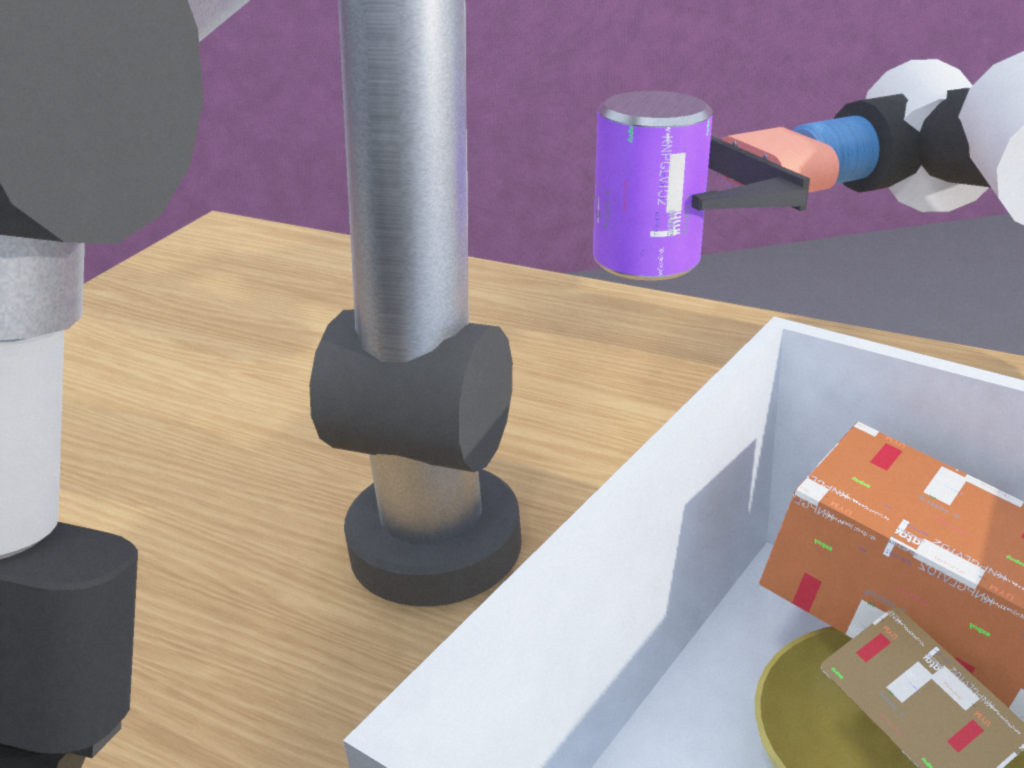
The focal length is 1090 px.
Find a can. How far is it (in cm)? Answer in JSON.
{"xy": [650, 183], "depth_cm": 69.8}
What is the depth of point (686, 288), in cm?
297.7
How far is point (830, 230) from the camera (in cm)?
317.2
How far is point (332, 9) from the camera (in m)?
2.626
